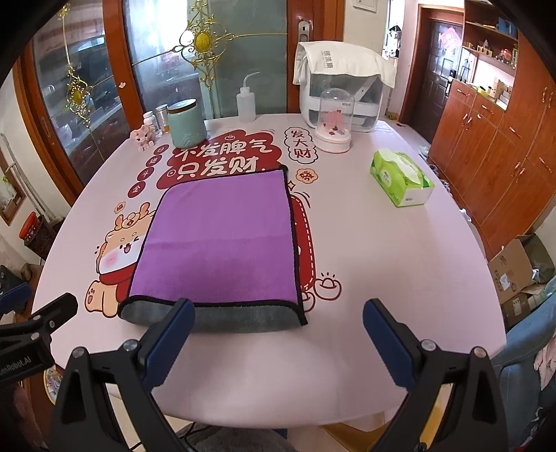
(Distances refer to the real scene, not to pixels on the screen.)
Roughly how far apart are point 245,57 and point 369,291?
0.82 m

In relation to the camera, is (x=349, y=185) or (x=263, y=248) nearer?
(x=263, y=248)

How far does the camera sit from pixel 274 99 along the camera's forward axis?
70.9 centimetres

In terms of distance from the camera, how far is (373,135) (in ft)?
2.03

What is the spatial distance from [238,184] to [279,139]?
23.9cm

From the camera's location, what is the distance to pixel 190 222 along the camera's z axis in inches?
15.16

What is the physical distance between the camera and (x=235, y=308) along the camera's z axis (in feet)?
0.92

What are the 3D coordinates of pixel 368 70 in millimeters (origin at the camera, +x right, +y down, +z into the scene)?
(255, -479, 423)

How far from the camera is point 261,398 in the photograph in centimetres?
21.7

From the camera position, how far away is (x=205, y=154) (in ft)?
1.77

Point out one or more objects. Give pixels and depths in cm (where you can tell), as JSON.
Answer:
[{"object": "glass dome", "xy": [334, 119]}, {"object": "green tissue box", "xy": [401, 178], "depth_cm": 37.7}, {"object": "cloth-draped white appliance", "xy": [364, 93], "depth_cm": 50.4}]

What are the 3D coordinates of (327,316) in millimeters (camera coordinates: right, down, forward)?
(70, 111, 284)

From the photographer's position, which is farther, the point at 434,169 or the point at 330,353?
the point at 434,169

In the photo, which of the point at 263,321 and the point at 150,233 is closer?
the point at 263,321

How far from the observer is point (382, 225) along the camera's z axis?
1.254 feet

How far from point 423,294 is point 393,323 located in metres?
0.29

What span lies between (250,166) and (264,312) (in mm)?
358

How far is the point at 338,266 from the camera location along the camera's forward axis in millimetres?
332
